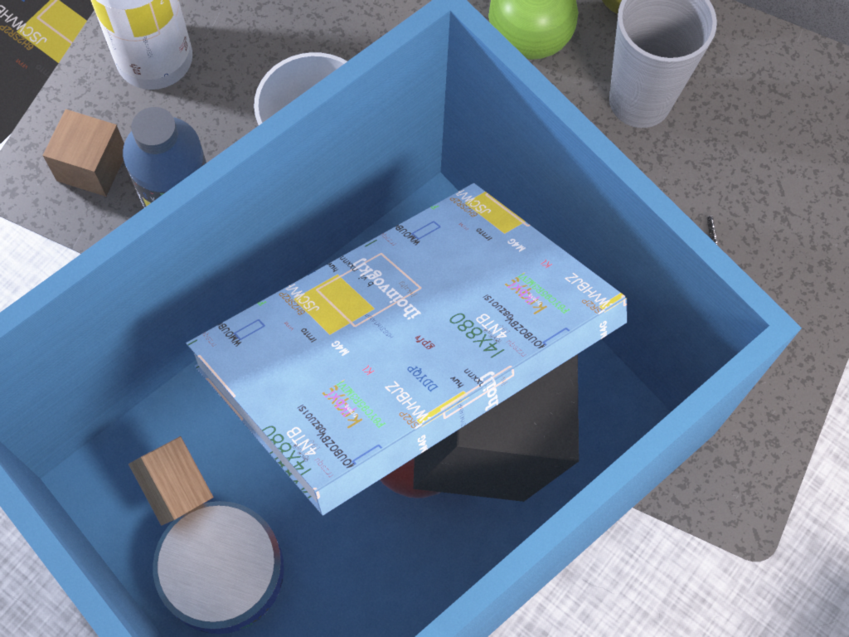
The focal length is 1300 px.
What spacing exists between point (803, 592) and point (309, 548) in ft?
1.130

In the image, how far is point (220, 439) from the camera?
927mm

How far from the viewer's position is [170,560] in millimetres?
861

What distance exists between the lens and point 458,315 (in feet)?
2.479

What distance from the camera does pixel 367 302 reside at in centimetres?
77.4

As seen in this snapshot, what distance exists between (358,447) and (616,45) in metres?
0.415

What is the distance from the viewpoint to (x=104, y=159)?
972 mm

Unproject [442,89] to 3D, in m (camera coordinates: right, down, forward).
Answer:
(0.012, -0.157, 0.888)

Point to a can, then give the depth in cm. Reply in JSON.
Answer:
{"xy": [218, 567], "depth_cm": 86.0}

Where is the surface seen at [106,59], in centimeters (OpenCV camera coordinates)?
(-25.6, -20.8, 104.1)

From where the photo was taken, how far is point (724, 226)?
0.997 metres

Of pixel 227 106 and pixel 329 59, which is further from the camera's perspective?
pixel 227 106

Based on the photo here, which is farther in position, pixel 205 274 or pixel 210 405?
pixel 210 405

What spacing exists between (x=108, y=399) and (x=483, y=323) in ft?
0.967

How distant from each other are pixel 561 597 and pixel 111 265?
384 millimetres

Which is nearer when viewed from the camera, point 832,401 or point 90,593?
point 90,593

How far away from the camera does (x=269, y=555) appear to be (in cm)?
86.3

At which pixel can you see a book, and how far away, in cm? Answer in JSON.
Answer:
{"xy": [404, 342], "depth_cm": 74.5}

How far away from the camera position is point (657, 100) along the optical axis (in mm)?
979
